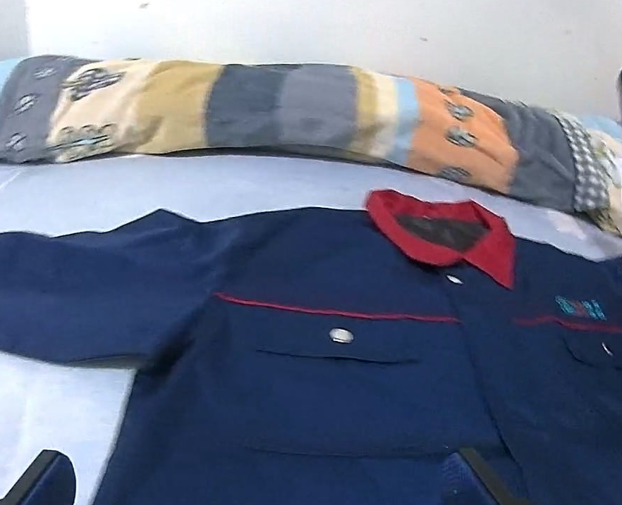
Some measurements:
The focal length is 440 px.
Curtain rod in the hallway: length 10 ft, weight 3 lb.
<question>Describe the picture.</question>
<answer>A navy work jacket with a red collar and red piping is spread on a pale surface, with a rolled patchwork fabric behind it and dark gripper tips at the bottom edge.</answer>
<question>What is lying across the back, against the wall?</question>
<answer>It is a long, rolled piece of multicoloured patchwork fabric, like a quilt or bolster.</answer>
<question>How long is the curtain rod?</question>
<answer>10 ft</answer>
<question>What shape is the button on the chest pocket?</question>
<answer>Round, looks oval here</answer>
<question>Compute the depth of the spot at 473,365 in camera coordinates. Answer in millimeters.</question>
<answer>314 mm</answer>
<question>Need depth of the navy shirt near 349,401 from the camera. Answer in millimeters.</question>
<answer>274 mm</answer>
<question>Work out how far the spot at 300,273 is from the camera's viewpoint. Answer in millimeters.</question>
<answer>392 mm</answer>
<question>If I'm looking through this camera, how far away is the striped bolster near 250,109? Answer in millimeters.</question>
<answer>615 mm</answer>
